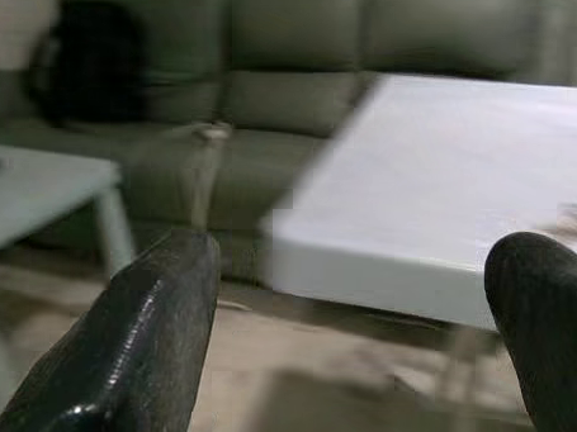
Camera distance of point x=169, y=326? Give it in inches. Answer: I'd estimate 2.8 inches.
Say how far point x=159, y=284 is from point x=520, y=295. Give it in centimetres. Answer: ~6.0 centimetres
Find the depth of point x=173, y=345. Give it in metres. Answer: Looks like 0.072 metres.
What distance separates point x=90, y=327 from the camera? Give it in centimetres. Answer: It's roughly 6.5 centimetres from the lens.
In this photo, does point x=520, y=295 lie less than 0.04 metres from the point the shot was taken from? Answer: No
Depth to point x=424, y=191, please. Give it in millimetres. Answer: 418 millimetres from the camera.
